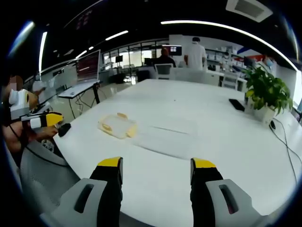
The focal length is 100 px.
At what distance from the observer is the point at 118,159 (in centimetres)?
9.5

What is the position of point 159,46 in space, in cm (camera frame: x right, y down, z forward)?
(27.2, -394.9, 479.0)

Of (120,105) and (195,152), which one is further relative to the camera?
(120,105)

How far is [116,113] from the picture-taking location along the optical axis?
19.44 inches

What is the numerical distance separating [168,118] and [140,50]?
599.5 cm

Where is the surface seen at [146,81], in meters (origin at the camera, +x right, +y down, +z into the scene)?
(-0.105, -0.394, 1.125)

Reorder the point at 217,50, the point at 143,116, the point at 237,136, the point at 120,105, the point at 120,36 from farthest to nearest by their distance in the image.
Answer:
1. the point at 120,36
2. the point at 217,50
3. the point at 120,105
4. the point at 143,116
5. the point at 237,136

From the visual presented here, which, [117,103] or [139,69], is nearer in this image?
[117,103]

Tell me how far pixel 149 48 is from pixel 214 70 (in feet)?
12.551

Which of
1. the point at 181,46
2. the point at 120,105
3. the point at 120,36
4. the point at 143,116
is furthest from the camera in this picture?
the point at 120,36

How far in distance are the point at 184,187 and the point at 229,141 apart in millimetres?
239

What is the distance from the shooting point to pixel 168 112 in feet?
1.566

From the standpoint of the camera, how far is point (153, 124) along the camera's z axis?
0.400m

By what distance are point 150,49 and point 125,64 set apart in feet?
5.625

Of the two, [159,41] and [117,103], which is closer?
[117,103]

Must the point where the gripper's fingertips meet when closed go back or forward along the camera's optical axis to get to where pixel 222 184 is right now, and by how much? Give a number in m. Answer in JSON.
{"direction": "back", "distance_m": 0.079}

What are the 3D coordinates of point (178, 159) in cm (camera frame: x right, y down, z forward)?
(6.4, 12.4, 25.4)

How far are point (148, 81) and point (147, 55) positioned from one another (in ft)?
16.758

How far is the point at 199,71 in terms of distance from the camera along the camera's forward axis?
40.48 inches

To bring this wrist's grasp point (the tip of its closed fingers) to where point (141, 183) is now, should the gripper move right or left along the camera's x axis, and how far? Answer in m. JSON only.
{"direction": "left", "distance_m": 0.043}

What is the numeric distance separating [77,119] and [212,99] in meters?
0.879

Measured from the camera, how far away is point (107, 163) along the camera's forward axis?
0.084 meters

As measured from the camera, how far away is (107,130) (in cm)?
35.6

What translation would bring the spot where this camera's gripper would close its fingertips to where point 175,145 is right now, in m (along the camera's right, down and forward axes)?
(0.053, 0.038, 0.175)

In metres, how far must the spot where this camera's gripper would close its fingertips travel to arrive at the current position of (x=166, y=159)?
0.147

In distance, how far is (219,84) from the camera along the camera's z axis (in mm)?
2378

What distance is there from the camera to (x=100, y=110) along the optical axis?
21.20 inches
